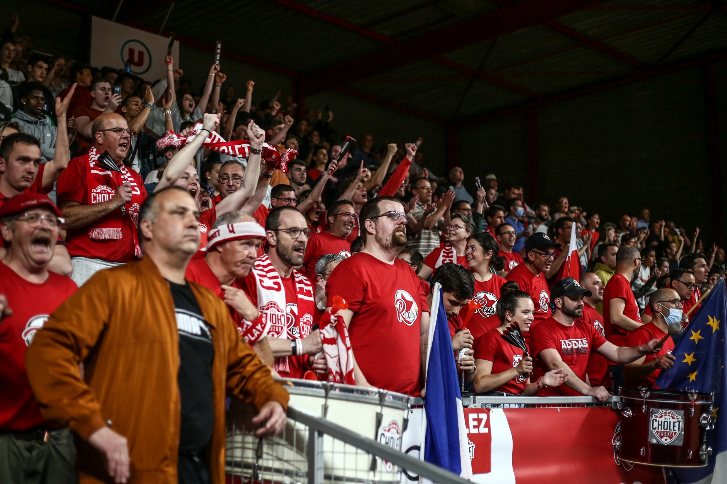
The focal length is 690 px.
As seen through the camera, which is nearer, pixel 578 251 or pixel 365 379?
pixel 365 379

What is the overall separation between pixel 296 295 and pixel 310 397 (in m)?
1.20

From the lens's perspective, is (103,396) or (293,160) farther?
(293,160)

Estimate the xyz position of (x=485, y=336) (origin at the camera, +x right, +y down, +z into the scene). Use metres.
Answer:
(1.04, 0.81, 5.84)

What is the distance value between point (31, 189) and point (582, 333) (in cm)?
478

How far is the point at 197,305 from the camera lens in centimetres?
289

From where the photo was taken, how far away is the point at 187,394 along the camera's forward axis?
8.92ft

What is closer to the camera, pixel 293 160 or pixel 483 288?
pixel 483 288

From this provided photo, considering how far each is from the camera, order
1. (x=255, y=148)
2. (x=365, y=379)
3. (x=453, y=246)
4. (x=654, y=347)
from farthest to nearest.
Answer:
(x=453, y=246) → (x=654, y=347) → (x=255, y=148) → (x=365, y=379)

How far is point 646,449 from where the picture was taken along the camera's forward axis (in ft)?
18.4

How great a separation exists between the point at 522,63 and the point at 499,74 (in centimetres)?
76

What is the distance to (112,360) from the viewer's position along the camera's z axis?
2.59 m

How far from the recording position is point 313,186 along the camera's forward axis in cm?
1066

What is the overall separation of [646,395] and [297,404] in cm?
369

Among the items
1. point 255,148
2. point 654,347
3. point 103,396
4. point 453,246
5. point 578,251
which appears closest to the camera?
point 103,396

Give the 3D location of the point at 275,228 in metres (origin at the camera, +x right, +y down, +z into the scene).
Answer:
(-0.56, -0.09, 4.33)

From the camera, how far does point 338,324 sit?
3.86 meters

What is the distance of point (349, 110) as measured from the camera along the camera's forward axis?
19125 mm

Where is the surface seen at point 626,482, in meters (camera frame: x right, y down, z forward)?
(2.24, 2.05, 5.84)

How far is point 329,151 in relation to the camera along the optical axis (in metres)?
12.9

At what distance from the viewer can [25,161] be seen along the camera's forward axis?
13.6 feet

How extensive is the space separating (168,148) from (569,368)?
405 cm

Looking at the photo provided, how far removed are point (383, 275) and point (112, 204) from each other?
71.4 inches
